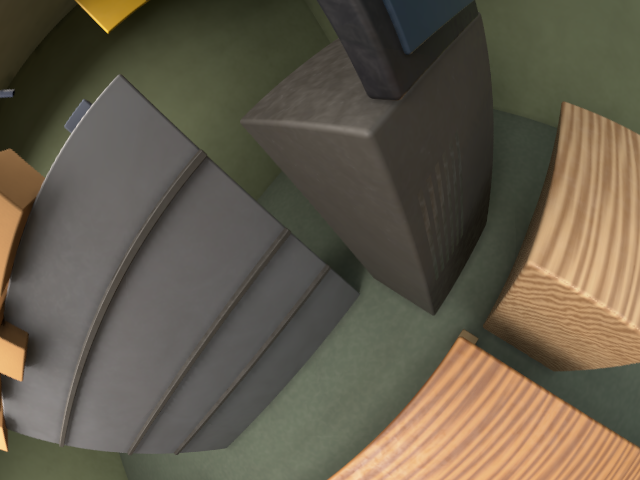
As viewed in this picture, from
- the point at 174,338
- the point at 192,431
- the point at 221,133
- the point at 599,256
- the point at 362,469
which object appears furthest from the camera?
the point at 221,133

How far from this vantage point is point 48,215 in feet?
1.360

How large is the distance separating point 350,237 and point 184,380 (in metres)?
1.125

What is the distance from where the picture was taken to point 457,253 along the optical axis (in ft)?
3.807

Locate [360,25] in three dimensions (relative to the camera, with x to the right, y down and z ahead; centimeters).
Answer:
(6.0, -31.7, 26.9)

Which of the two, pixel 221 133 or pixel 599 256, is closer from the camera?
pixel 599 256

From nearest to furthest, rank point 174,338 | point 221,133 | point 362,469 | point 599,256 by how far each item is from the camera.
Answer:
1. point 599,256
2. point 362,469
3. point 174,338
4. point 221,133

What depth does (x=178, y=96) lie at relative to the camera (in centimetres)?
188.7

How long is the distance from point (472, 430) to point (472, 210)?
96.6cm

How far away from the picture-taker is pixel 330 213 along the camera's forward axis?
3.313 feet

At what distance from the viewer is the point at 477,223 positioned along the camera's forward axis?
1273mm

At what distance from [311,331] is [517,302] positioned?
1239 millimetres

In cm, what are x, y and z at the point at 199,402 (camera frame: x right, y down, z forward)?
(-71.8, 96.8, 114.3)

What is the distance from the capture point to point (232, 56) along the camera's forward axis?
2.019 meters

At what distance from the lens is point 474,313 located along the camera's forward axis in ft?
4.395

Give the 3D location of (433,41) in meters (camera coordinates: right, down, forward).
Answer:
(0.235, -0.410, 0.361)

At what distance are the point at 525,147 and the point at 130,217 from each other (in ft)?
9.088

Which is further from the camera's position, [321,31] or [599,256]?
[321,31]

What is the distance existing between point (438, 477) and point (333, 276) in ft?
3.882

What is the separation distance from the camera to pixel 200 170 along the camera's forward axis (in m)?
0.726

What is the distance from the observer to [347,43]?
12.50 inches

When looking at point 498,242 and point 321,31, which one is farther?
point 321,31

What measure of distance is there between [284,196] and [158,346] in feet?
7.220
